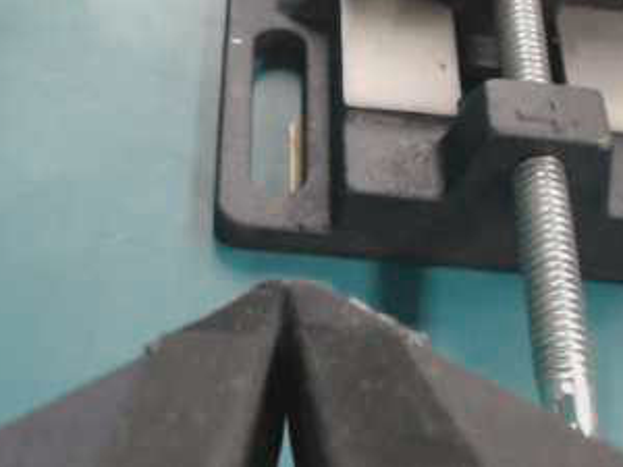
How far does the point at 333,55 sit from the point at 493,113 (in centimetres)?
8.2

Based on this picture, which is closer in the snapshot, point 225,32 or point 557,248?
point 557,248

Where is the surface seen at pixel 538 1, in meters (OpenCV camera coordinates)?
(0.069, -0.070, 0.405)

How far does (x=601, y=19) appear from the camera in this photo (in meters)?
0.41

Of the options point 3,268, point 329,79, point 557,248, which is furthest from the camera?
point 329,79

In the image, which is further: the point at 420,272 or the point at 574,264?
the point at 420,272

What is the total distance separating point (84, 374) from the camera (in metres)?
0.34

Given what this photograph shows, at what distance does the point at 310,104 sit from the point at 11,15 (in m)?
0.10

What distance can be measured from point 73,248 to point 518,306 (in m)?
0.12

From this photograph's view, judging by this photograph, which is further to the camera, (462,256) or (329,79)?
(329,79)

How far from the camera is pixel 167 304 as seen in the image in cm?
35.4

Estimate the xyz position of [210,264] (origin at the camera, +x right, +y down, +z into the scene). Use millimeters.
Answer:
(-28, 9, 366)

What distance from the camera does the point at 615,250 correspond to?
373mm

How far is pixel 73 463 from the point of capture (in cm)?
8.8

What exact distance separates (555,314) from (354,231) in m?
0.08

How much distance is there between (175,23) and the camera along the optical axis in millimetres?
431

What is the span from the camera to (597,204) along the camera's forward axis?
35.9cm

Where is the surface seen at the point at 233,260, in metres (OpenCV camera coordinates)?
(-0.022, 0.008, 0.368)

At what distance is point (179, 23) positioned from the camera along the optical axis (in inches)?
16.98

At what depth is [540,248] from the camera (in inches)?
12.73

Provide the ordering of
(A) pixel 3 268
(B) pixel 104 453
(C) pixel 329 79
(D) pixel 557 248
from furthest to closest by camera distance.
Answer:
(C) pixel 329 79, (A) pixel 3 268, (D) pixel 557 248, (B) pixel 104 453

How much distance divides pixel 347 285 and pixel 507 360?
4.8 cm

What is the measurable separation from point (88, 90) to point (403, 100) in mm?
98
